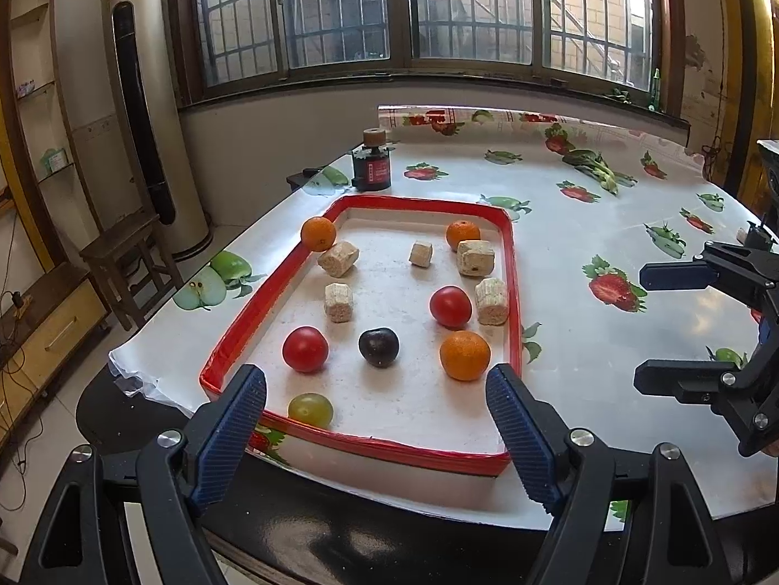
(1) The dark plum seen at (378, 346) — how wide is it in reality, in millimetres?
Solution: 28 millimetres wide.
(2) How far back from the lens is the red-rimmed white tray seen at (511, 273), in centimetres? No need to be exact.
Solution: Its depth is about 29 centimetres.
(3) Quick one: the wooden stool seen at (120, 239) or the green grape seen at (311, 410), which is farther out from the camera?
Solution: The wooden stool.
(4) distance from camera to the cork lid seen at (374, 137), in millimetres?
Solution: About 471 millimetres.
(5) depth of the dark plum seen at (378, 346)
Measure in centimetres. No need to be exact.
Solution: Somewhere near 23 centimetres.
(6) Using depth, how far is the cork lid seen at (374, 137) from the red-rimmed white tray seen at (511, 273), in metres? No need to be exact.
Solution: 0.30 metres or so.
